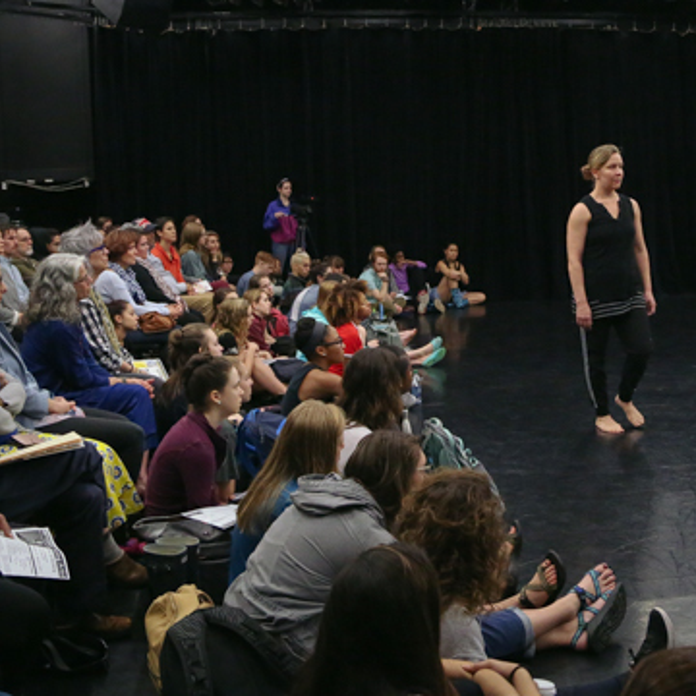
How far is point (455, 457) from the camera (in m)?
3.656
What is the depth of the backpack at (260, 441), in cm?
379.3
